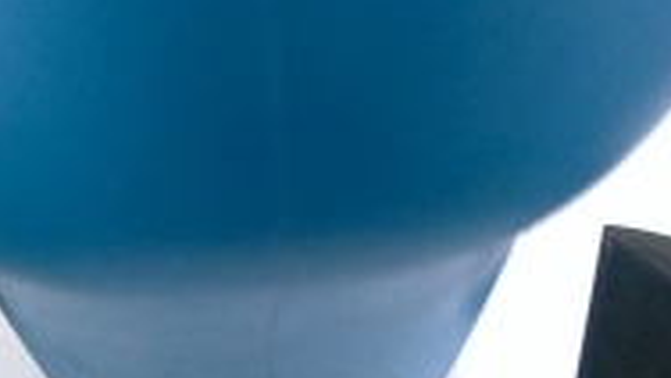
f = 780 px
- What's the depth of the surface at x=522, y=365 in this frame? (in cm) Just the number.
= 18.9
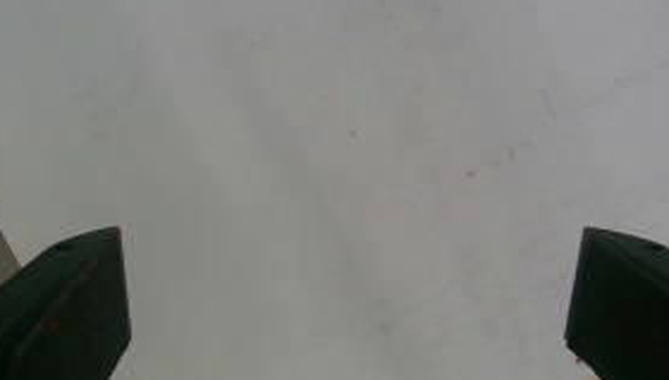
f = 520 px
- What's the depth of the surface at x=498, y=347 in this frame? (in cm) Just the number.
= 25.2
